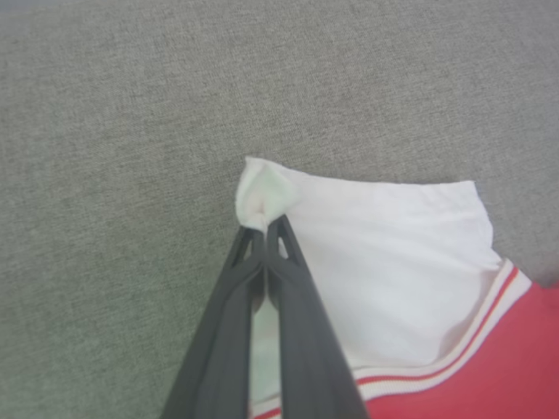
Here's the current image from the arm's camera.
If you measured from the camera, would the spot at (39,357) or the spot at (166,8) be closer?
the spot at (39,357)
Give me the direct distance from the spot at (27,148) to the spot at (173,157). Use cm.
around 6.5 cm
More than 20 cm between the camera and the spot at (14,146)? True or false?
false
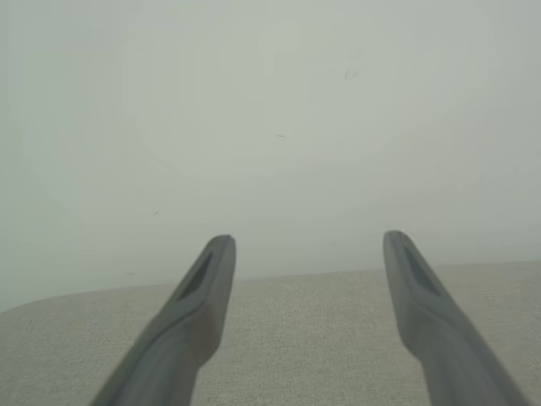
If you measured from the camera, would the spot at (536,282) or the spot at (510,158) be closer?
the spot at (536,282)
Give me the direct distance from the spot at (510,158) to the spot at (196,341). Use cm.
around 67.6 cm
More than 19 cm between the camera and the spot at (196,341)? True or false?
false
